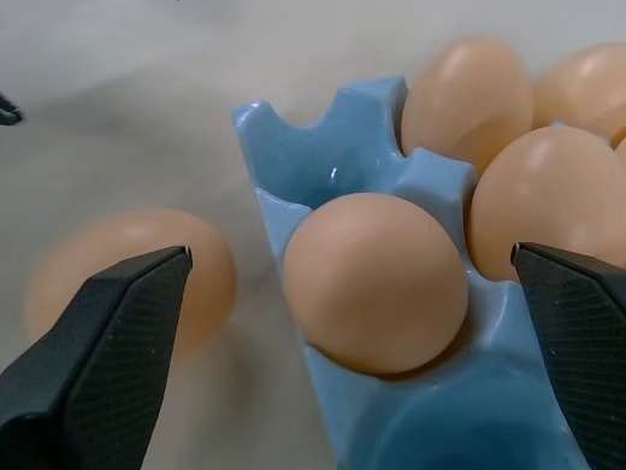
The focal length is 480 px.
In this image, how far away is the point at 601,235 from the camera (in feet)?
0.34

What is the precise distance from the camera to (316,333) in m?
0.09

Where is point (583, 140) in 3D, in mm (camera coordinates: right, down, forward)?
(64, -22, 109)

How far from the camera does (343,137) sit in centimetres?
14.8

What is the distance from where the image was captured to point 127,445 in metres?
0.07

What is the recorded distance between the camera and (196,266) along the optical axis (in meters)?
0.11

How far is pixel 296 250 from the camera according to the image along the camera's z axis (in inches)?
3.92

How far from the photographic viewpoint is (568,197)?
104 mm

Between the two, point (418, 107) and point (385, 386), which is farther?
point (418, 107)

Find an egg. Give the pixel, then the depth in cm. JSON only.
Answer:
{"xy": [373, 278], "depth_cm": 9.1}

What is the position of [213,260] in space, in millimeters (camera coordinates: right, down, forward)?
(-24, 6, 118)

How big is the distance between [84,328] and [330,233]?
48 millimetres

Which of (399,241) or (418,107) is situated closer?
(399,241)

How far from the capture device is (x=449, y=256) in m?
0.10

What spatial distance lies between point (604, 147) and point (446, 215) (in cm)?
4.1

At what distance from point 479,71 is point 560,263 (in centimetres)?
7.0

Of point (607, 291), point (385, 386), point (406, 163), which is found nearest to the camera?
point (607, 291)

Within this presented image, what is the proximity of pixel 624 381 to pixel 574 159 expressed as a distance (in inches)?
2.25
